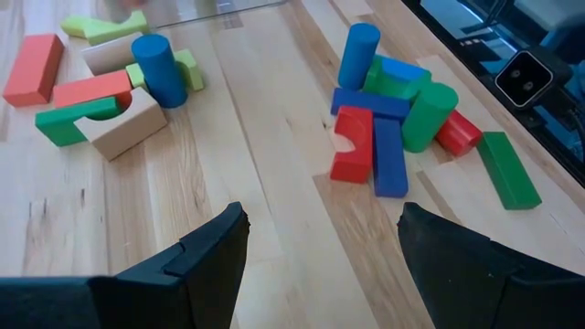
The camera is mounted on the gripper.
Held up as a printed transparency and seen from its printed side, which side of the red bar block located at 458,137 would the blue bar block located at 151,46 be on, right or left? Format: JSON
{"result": "left"}
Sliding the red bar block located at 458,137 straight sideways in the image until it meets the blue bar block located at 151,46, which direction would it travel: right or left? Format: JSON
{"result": "left"}
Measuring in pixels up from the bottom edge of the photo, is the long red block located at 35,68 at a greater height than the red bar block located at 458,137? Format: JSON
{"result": "yes"}
